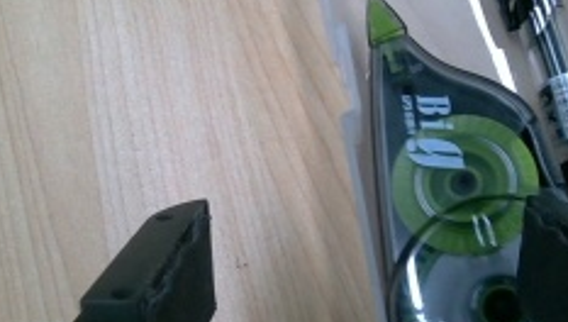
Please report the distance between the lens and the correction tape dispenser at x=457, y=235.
113 mm
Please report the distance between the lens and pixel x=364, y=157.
134 mm
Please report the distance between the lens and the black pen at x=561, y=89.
123 mm
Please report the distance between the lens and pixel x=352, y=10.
145 mm
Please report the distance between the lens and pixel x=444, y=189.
116 mm
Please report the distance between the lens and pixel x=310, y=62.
143 mm
